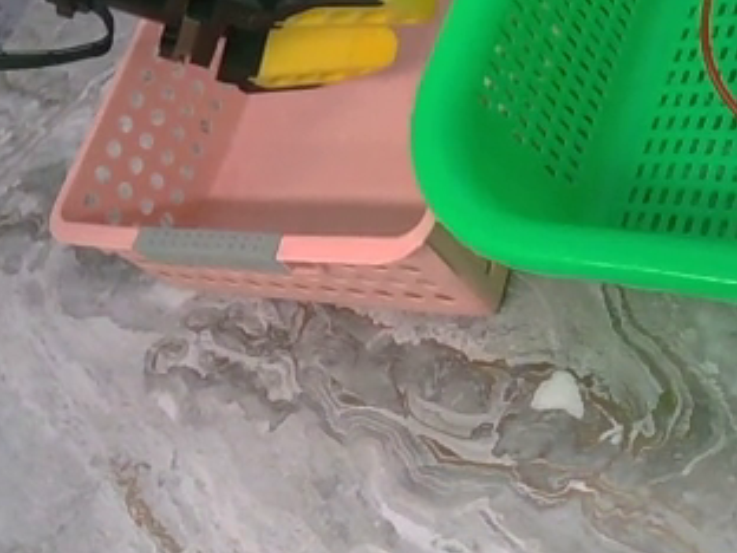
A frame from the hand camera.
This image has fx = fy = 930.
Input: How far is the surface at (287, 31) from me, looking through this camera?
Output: Roughly 0.367 m from the viewpoint.
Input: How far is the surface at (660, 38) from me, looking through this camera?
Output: Roughly 0.405 m from the viewpoint.
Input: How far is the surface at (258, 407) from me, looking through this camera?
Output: Roughly 0.430 m from the viewpoint.
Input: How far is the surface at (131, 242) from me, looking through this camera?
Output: Roughly 0.397 m from the viewpoint.
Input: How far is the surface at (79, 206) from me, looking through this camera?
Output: Roughly 0.443 m from the viewpoint.
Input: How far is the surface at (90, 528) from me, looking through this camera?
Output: Roughly 0.447 m from the viewpoint.
